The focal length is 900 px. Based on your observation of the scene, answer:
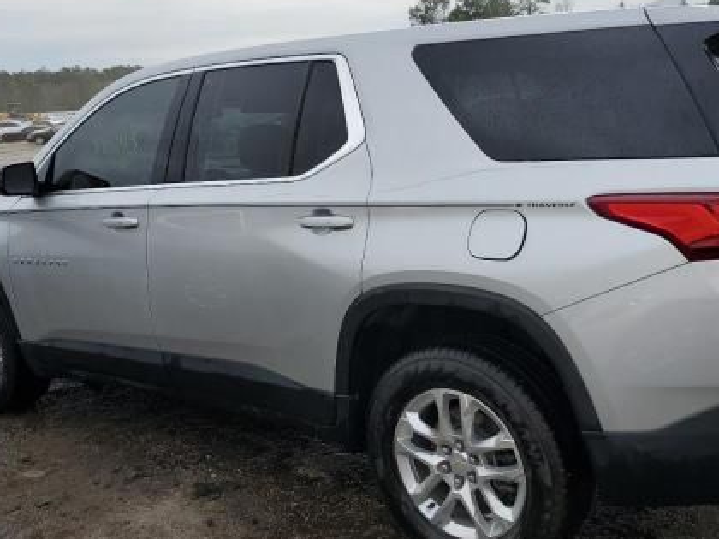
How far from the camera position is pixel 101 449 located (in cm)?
451

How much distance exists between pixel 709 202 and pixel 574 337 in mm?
543

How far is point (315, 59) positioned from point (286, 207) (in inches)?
23.6

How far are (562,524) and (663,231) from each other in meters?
0.98

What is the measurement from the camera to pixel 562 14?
283 cm

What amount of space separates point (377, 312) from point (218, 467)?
1.47 metres

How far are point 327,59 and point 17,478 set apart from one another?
2406 millimetres

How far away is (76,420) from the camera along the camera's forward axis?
4977 millimetres

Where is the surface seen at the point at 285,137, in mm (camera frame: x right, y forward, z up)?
(-284, 3505, 507)

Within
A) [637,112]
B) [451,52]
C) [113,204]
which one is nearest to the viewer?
[637,112]

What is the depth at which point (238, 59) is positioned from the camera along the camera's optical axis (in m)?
3.82

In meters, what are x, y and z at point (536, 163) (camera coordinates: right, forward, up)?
(0.54, 2.71, 0.32)

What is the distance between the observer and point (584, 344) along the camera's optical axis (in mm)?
2579

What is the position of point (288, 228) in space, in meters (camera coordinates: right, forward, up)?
(-0.26, 3.35, 0.15)

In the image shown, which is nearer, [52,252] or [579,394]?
[579,394]

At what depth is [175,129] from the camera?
3985 millimetres

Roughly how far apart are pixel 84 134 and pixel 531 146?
8.31 feet

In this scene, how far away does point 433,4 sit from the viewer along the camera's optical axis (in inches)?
2796

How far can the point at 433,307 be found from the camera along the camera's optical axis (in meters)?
3.02

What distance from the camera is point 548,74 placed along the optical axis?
2.79 meters

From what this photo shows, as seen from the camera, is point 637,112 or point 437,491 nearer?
point 637,112

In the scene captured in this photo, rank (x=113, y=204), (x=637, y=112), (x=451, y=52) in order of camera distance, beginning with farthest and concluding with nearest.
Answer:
(x=113, y=204) → (x=451, y=52) → (x=637, y=112)

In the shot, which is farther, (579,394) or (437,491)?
(437,491)
